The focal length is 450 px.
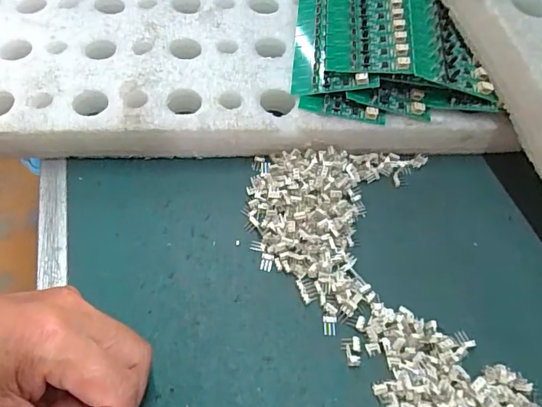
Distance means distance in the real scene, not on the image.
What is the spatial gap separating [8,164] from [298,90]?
1.043m

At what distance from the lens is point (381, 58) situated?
1.096 ft

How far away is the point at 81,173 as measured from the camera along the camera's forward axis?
326 millimetres

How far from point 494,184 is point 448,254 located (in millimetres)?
72

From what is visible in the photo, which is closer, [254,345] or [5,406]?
[5,406]

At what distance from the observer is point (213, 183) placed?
13.14 inches

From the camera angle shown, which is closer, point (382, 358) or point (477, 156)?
point (382, 358)

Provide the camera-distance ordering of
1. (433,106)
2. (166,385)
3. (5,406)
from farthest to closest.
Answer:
(433,106) → (166,385) → (5,406)

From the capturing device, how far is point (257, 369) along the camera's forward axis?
270 mm

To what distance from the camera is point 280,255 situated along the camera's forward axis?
0.993 feet

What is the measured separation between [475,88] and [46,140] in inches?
12.07

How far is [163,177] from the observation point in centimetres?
33.3

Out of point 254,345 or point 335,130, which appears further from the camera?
point 335,130

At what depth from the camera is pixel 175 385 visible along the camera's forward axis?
0.851 ft

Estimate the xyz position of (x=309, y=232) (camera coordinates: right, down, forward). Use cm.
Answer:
(2.4, 1.8, 31.0)

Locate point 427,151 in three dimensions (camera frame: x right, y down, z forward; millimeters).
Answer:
(116, -41, 361)

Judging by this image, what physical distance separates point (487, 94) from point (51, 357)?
318mm

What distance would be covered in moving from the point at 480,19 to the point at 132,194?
10.93 inches

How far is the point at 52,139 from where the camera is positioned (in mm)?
306

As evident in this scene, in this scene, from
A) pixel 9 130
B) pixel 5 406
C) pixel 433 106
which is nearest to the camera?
pixel 5 406

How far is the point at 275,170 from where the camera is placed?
33.0 cm

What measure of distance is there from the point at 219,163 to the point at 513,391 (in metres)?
0.224

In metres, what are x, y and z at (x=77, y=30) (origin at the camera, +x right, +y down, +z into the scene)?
(-0.165, -0.148, 0.358)
